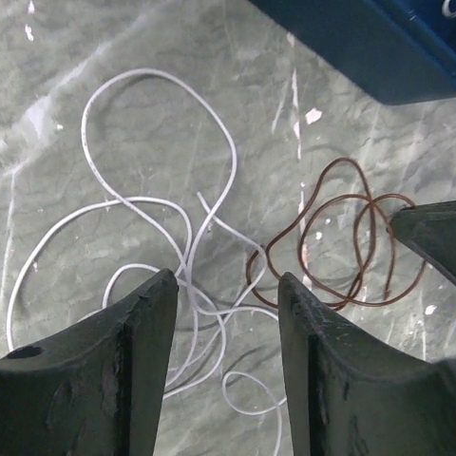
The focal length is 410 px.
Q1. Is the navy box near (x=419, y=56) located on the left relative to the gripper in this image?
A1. no

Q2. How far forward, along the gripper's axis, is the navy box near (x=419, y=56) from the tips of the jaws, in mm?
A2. approximately 70 millimetres

